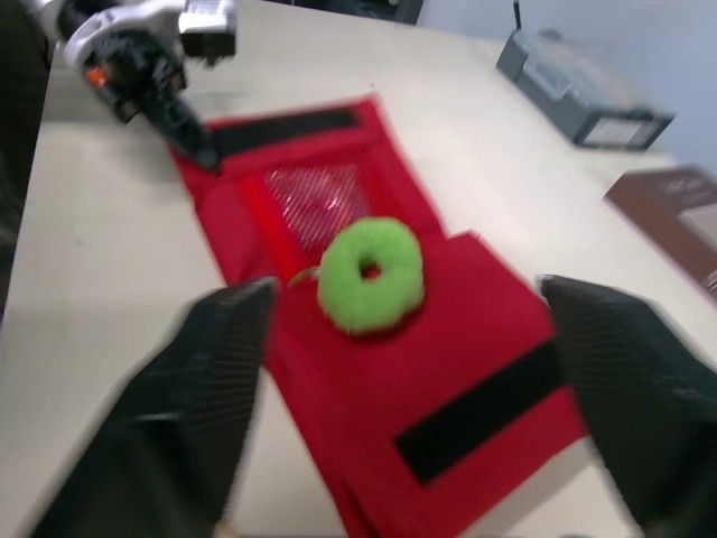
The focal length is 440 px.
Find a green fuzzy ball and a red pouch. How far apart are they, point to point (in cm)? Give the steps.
Green fuzzy ball: pixel (362, 305), depth: about 24.1 cm
Red pouch: pixel (303, 174), depth: about 34.0 cm
Difference in the image plane: about 10.4 cm
Depth difference = 34.0 - 24.1 = 9.9 cm
Straight-line distance = sqrt(difference in the image plane^2 + depth difference^2) = sqrt(10.4^2 + 9.9^2) = 14.4 cm
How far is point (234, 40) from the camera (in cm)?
31.4
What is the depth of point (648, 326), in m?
0.069
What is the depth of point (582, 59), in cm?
62.1
